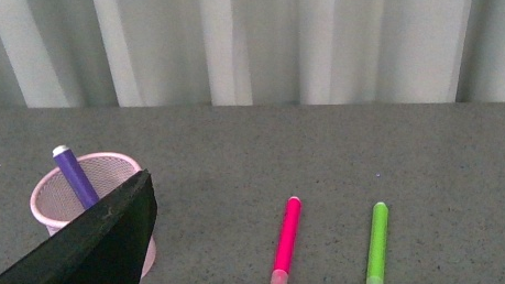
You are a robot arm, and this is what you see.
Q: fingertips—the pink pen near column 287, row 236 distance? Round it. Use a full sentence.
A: From the fingertips, the distance to the pink pen near column 287, row 236 comes to 36 centimetres.
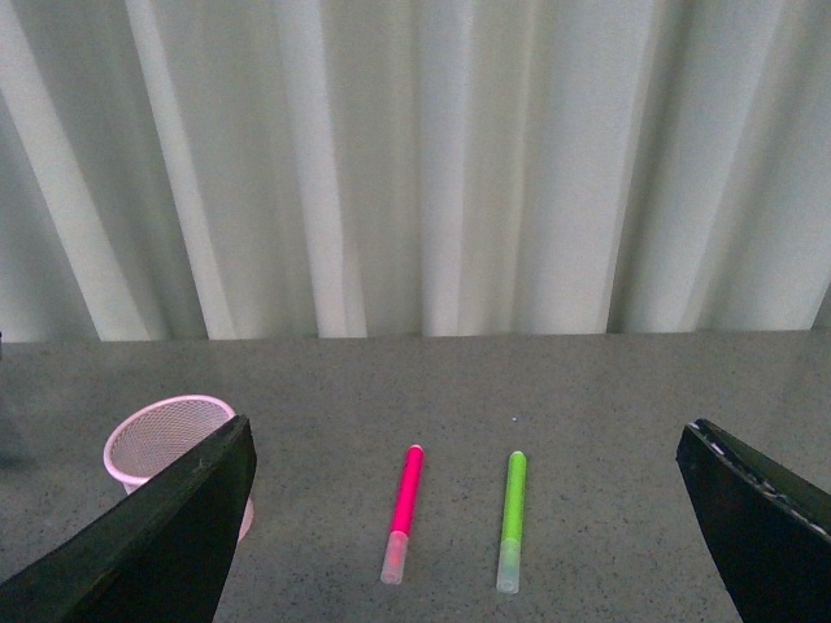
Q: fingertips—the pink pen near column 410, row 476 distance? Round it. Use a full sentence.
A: From the fingertips, the distance to the pink pen near column 410, row 476 comes to 37 centimetres.
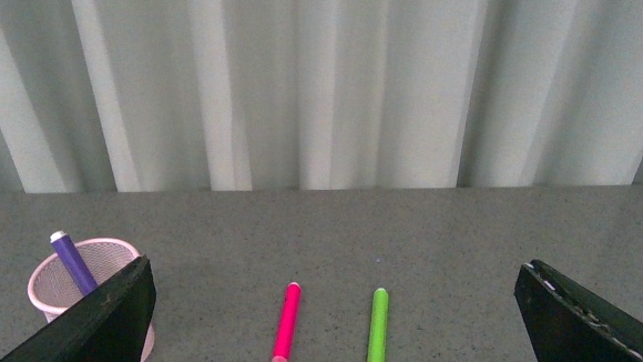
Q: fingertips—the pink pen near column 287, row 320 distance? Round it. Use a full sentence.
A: From the fingertips, the distance to the pink pen near column 287, row 320 comes to 36 centimetres.
